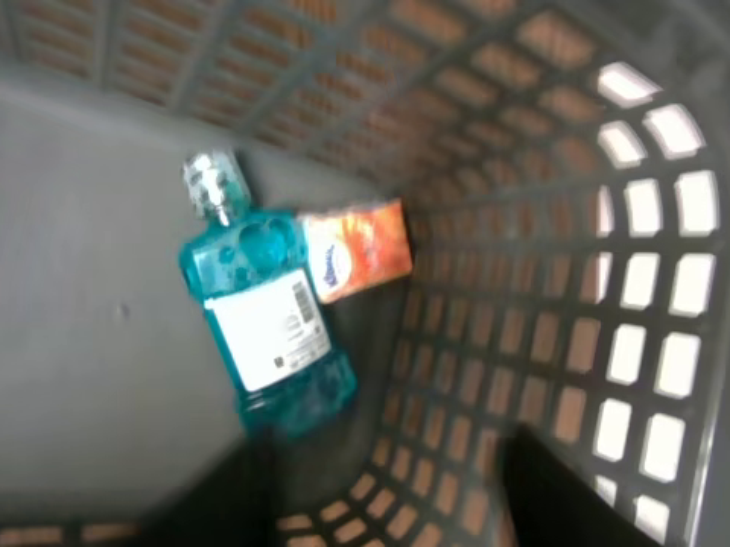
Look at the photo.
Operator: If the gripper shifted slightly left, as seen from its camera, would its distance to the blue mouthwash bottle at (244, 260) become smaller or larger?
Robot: Smaller.
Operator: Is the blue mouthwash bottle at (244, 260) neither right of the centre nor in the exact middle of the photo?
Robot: Yes.
